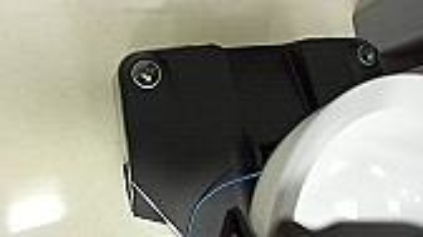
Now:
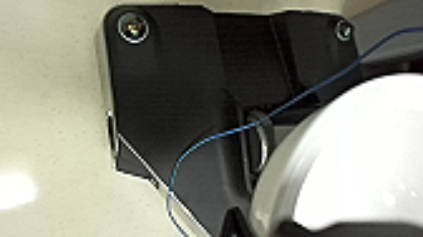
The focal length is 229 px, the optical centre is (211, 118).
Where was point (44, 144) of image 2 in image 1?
[67, 185]
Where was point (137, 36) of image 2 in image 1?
[150, 82]
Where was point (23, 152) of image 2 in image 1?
[48, 194]
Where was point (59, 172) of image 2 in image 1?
[81, 213]
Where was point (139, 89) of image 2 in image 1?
[154, 134]
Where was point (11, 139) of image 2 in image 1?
[37, 182]
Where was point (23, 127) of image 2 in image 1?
[48, 169]
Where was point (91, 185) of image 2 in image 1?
[112, 225]
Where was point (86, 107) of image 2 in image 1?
[107, 146]
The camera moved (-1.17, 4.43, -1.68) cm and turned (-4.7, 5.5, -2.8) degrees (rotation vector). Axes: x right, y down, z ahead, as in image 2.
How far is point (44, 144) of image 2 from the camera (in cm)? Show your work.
In image 1: (67, 185)
Lens distortion: small
With the camera's turn undone = (67, 185) rotated by (4.7, -5.5, 2.8) degrees = (35, 161)
Shift in y = 161 - 144 = 17 px
Pixels from centre = 161 - 118 = 43 px
Depth = (focal length · move down - pixels from centre · move ahead) / shift = (229 · 4.43 - 43 · (-1.68)) / 17 = (1014.47 - (-72.24)) / 17 = 1086.71 / 17 = 63.9 cm
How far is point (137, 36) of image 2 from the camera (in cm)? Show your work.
In image 1: (150, 82)
Lens distortion: small
With the camera's turn undone = (150, 82) rotated by (4.7, -5.5, 2.8) degrees = (127, 57)
Shift in y = 57 - 36 = 21 px
Pixels from centre = 57 - 118 = -61 px
Depth = (focal length · move down - pixels from centre · move ahead) / shift = (229 · 4.43 - (-61) · (-1.68)) / 21 = (1014.47 - 102.48) / 21 = 911.99 / 21 = 43.4 cm
